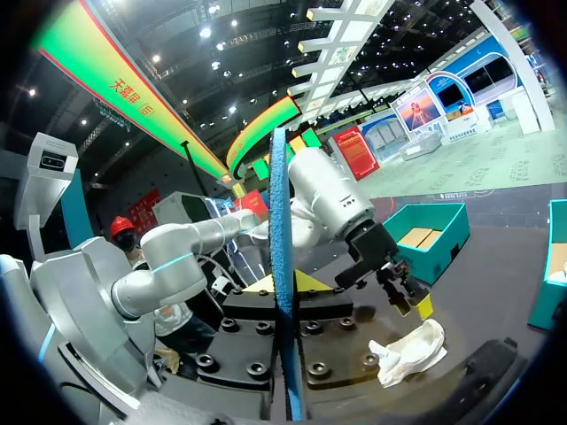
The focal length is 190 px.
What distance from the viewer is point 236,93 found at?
6.092 meters

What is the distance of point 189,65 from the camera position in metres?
3.940

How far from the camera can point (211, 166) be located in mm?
7843

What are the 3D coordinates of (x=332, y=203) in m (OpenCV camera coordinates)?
(0.075, -0.001, 0.306)

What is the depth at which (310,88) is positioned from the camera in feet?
23.435

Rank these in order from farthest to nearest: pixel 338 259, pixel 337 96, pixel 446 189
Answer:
pixel 337 96
pixel 446 189
pixel 338 259

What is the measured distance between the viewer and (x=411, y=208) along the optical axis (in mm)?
785

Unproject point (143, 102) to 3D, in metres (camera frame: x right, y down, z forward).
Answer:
(-4.197, -2.972, 3.673)

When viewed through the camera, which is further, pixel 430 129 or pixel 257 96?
pixel 257 96

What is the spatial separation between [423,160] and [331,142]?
13.120 ft

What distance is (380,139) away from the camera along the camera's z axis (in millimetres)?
6965

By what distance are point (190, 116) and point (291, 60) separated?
4.377m

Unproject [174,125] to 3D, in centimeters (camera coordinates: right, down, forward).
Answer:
(-390.6, -272.7, 526.1)

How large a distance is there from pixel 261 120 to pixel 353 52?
4.869m

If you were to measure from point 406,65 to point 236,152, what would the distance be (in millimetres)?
10119

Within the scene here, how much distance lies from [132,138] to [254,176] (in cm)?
579.5

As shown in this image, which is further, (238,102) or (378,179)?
(238,102)

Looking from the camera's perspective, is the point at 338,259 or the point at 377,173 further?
the point at 377,173

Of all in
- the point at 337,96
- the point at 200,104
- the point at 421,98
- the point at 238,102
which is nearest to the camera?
the point at 421,98

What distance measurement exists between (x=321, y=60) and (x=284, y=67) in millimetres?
1435

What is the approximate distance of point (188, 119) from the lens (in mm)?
6033

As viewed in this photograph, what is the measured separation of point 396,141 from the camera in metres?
6.662

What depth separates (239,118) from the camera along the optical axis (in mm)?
7499
